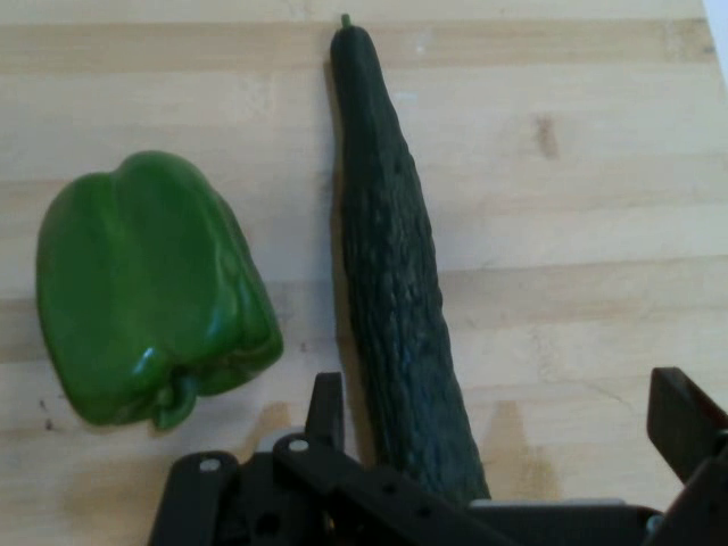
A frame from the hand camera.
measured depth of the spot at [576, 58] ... 0.318 metres
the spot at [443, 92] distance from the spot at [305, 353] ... 0.131 metres
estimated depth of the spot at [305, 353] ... 0.266 metres
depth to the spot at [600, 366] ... 0.277 metres
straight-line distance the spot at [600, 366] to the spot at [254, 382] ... 0.137 metres
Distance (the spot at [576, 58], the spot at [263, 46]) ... 0.142 metres
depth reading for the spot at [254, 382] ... 0.261 metres
